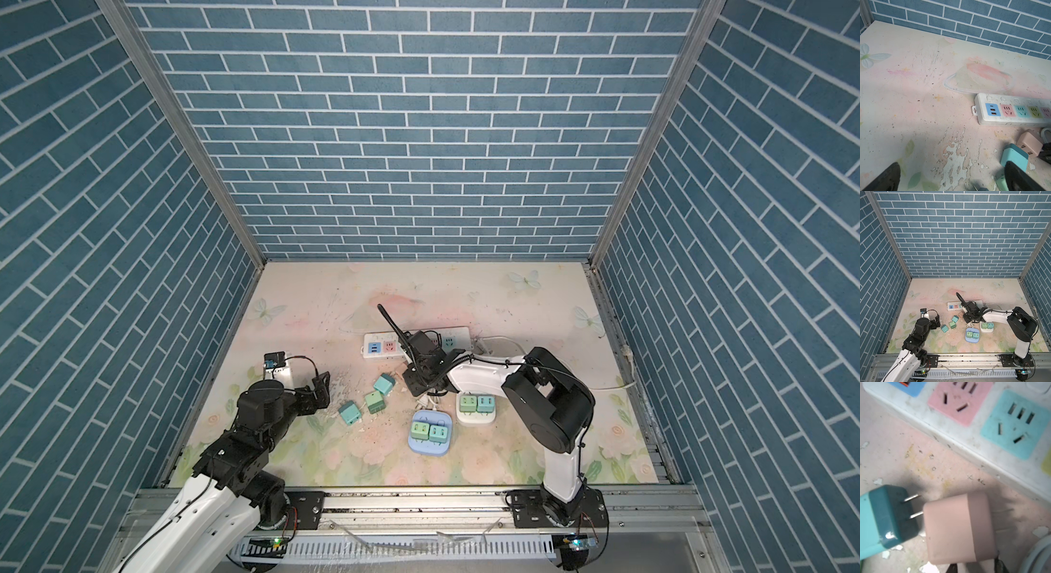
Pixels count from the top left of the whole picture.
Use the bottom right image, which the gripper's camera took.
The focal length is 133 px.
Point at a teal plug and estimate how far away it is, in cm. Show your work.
Position in the image: (872, 522)
Endpoints: (868, 492), (890, 548)
Size in the image = √((890 - 868)² + (548 - 492)²) = 60 px
Real size ≈ 3.9 cm
Distance = focal length · real size / size in the image = 133 · 3.9 / 60 = 8.6 cm
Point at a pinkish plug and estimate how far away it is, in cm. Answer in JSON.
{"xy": [959, 528], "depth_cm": 8.6}
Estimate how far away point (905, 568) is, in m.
0.113
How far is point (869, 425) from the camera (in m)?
0.128
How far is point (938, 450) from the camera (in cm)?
12.0
